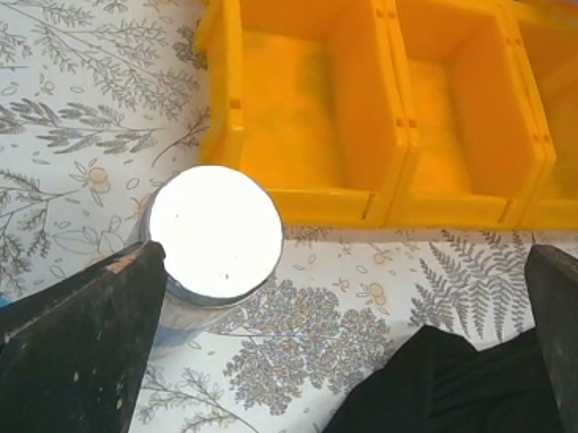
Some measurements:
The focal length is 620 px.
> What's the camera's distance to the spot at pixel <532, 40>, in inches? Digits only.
20.1
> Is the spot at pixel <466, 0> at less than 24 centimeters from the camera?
no
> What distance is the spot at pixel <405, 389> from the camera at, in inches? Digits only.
15.1
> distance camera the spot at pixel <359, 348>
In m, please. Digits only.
0.423
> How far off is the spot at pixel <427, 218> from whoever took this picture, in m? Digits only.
0.438
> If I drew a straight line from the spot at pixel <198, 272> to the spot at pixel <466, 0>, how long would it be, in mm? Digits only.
350
